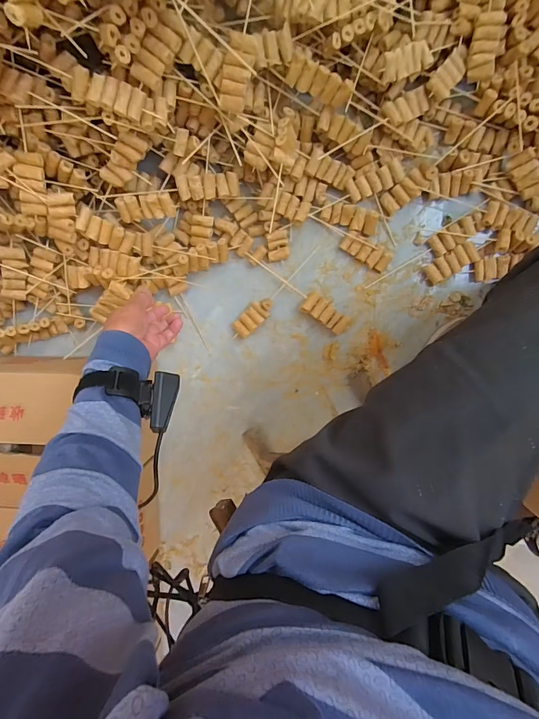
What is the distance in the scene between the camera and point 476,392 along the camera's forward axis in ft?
0.990

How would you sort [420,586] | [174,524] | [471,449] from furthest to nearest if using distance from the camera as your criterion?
[174,524]
[471,449]
[420,586]

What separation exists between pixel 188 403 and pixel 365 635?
0.578 metres

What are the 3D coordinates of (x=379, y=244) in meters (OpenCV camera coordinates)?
(0.198, -0.207, 0.690)

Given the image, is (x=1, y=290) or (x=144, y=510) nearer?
(x=1, y=290)

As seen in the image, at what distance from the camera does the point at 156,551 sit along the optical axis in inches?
31.10

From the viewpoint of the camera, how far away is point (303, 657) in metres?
0.208

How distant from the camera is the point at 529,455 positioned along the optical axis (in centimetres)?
31.8

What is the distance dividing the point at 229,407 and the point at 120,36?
1.922ft

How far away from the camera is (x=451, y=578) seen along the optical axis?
0.283 m

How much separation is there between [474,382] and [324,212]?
46.8 centimetres

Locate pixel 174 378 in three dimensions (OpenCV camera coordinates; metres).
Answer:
(-0.117, 0.023, 0.472)

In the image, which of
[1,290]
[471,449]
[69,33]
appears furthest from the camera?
[1,290]

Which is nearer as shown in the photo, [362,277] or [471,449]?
[471,449]

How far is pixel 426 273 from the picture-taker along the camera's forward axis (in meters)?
0.685

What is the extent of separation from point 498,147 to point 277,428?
2.025ft

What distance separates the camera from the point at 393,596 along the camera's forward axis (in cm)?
26.7

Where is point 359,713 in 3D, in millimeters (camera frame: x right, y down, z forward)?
(42, 165, 179)

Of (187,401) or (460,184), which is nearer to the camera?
(460,184)

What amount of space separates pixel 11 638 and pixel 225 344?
0.602 meters

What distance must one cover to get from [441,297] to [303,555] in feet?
1.780

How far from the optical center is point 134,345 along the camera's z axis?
0.466m

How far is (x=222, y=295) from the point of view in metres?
0.733
